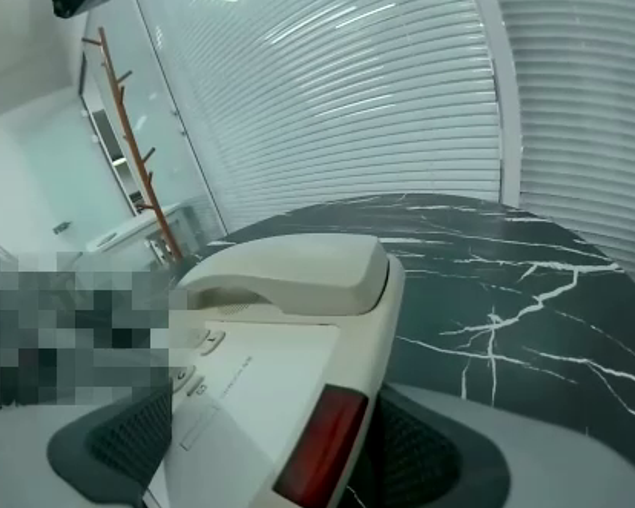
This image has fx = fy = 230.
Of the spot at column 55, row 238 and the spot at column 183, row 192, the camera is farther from the spot at column 55, row 238.
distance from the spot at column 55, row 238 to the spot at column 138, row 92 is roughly 2.084 metres
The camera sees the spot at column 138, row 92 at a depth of 0.899 metres.
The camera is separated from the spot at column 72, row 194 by 1.662 metres.
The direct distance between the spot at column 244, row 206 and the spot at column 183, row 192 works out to 0.519 metres.
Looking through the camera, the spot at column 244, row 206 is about 0.944 metres away.
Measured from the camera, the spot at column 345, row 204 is 0.560 metres away.
